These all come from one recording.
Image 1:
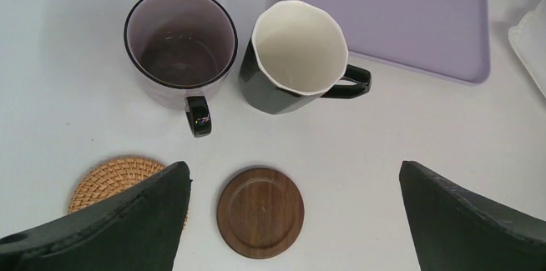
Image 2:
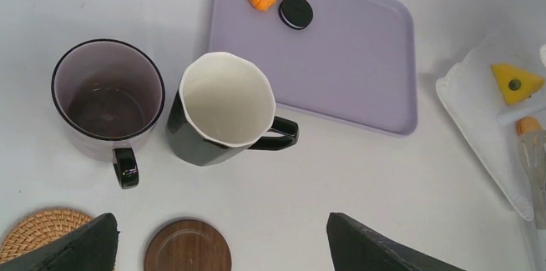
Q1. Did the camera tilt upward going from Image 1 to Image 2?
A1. Yes.

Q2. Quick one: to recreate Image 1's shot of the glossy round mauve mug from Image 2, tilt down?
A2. Yes.

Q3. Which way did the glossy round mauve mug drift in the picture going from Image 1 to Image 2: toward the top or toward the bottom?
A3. Toward the bottom.

